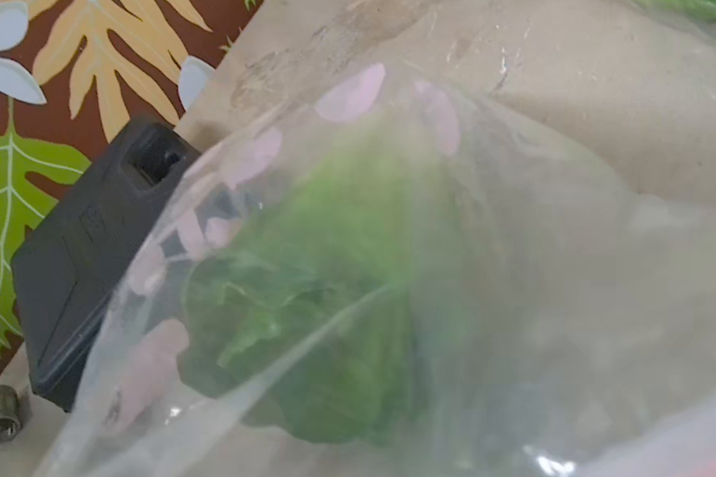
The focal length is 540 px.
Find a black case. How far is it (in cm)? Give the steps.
Pixel: (73, 257)
Opposite edges: (28, 360), (149, 119)
Span in the image = sqrt((149 - 28)^2 + (360 - 119)^2) = 270 px
True span ≈ 21.9 cm
Depth = focal length * true span / span in the image = 540 * 21.9 / 270 = 43.8 cm
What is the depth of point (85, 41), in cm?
59.8
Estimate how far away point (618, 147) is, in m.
0.288
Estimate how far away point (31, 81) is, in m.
0.568
